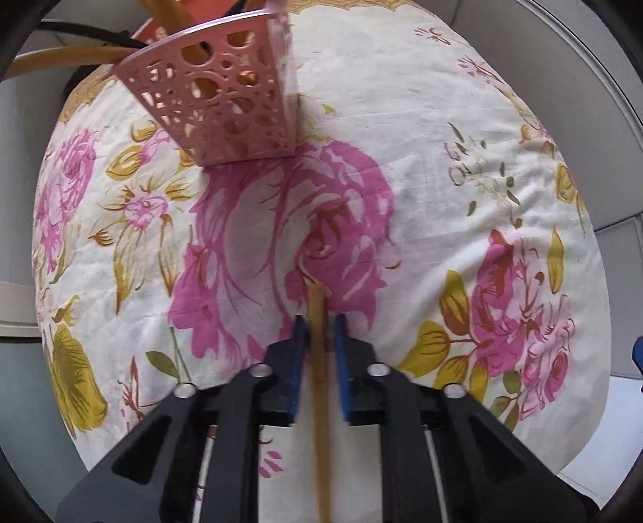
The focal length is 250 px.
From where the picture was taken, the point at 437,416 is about 2.5 in away.
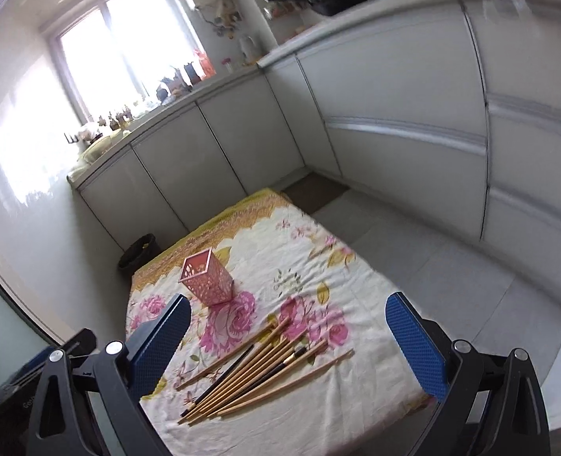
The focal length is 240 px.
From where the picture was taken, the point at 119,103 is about 52.9 in away.
